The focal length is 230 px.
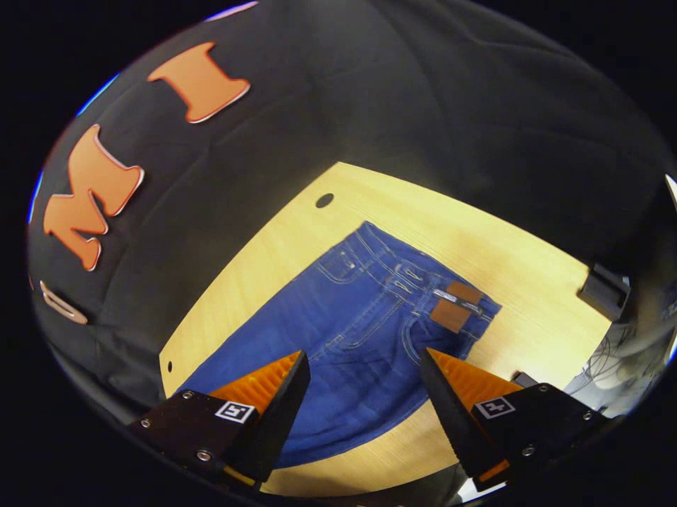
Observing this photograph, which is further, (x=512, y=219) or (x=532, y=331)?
(x=512, y=219)

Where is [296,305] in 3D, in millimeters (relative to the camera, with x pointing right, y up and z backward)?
(-75, -104, -383)

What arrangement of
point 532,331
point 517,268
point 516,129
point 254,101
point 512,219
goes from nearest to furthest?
1. point 532,331
2. point 517,268
3. point 254,101
4. point 516,129
5. point 512,219

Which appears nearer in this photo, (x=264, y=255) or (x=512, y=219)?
(x=264, y=255)

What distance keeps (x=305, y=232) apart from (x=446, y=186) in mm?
532

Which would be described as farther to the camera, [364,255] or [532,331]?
[364,255]

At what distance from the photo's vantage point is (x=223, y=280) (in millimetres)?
580

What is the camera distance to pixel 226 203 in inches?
19.08

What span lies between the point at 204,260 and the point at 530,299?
70.2 centimetres

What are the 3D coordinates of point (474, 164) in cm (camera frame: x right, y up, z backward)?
(44.6, 34.6, -60.2)

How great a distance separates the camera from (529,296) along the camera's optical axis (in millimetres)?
204

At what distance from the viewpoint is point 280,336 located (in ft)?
1.180

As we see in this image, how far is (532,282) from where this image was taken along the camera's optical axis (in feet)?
0.691

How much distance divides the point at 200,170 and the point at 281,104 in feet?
0.780

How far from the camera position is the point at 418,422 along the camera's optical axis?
0.602 feet

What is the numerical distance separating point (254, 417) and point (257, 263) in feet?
1.644

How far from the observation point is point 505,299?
223 millimetres

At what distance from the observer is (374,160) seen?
2.058 ft

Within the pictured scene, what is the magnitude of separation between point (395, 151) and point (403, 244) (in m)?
0.422

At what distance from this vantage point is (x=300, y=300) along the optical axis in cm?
38.5

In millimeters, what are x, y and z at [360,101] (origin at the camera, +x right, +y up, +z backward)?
(47, 458, -465)

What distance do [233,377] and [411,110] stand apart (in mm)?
851

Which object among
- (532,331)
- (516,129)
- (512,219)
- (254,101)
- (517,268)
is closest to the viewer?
(532,331)
